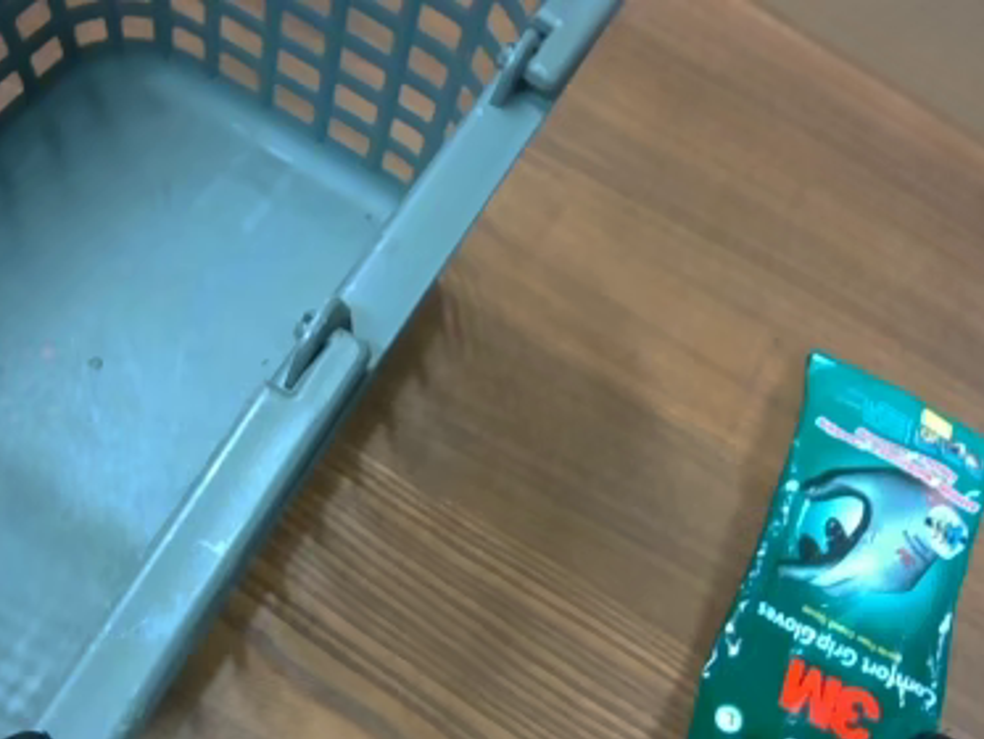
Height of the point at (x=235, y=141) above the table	17mm
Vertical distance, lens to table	437mm
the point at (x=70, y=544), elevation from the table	17mm
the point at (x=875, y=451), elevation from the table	25mm
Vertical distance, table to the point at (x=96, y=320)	17mm
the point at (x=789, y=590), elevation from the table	18mm
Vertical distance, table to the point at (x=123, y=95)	16mm
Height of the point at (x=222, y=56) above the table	42mm
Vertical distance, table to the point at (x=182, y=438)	17mm
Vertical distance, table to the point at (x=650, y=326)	0mm
